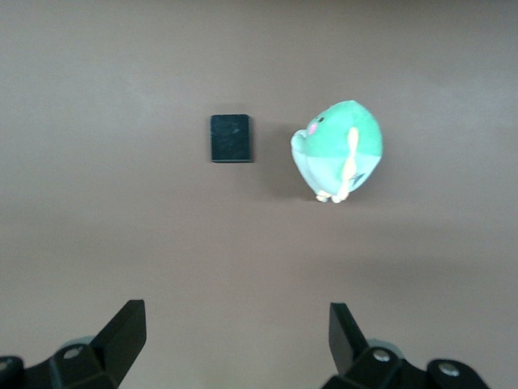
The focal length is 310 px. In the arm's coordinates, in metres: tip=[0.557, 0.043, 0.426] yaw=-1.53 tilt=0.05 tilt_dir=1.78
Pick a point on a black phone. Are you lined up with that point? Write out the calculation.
Black phone: at (231, 133)
Where the gripper would land: (265, 198)
Offset right in the image ~ -0.062 m
Offset up in the image ~ 0.122 m
Image right, in the arm's axes = (cos(yaw), sin(yaw)) = (cos(-1.53), sin(-1.53)) = (0.041, -0.999)
Image up, in the arm's axes = (-sin(yaw), cos(yaw)) = (0.999, 0.041)
Move = offset right * image right + offset up * image up = -0.062 * (0.041, -0.999) + 0.122 * (0.999, 0.041) = (0.119, 0.067) m
New position = tip + move = (0.557, 0.043) + (0.119, 0.067) = (0.676, 0.110) m
Length of the move = sqrt(0.119**2 + 0.067**2) = 0.137 m
Lined up (within 0.02 m)? 0.137 >= 0.02, so no
